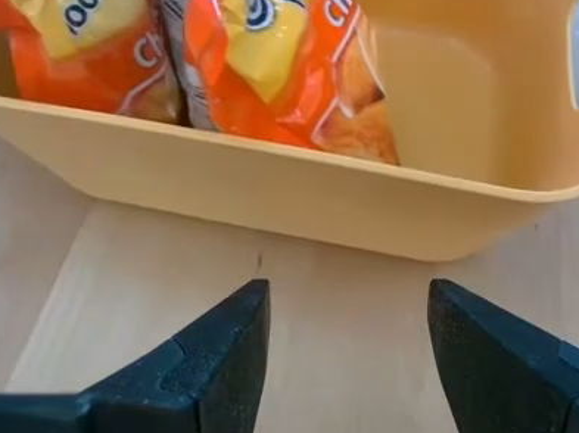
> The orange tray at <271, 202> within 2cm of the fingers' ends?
No
